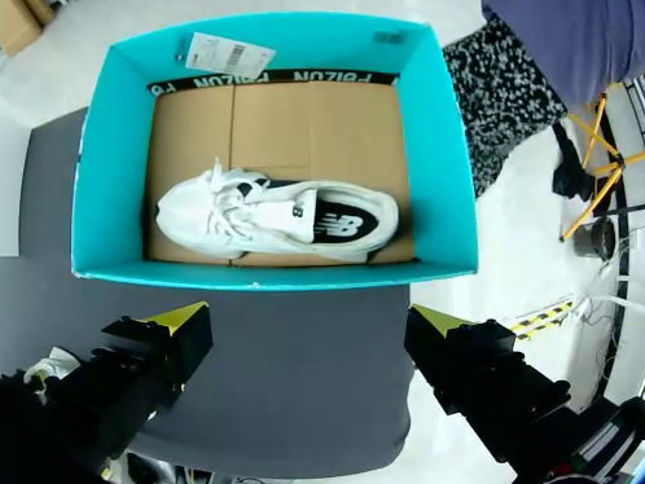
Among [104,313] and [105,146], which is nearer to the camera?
[105,146]

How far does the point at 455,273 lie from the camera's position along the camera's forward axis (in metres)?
0.22

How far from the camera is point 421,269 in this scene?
267 millimetres

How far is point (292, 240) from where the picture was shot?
261mm

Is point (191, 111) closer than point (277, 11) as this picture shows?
Yes

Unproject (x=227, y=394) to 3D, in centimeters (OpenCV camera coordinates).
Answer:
(-14.1, 23.8, 35.8)

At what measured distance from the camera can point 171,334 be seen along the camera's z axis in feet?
0.25

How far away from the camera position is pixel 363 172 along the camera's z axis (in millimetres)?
370

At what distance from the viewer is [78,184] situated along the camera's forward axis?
198 millimetres

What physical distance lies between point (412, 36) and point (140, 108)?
38.9 cm

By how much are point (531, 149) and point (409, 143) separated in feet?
4.93

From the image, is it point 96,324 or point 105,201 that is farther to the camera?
point 96,324

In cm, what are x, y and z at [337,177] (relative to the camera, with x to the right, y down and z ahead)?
(2.1, -8.7, 36.8)

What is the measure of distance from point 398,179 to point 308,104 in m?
0.17

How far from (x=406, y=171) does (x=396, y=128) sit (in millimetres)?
67

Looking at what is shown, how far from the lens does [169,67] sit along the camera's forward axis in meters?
0.28

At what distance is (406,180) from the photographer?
37.3 cm
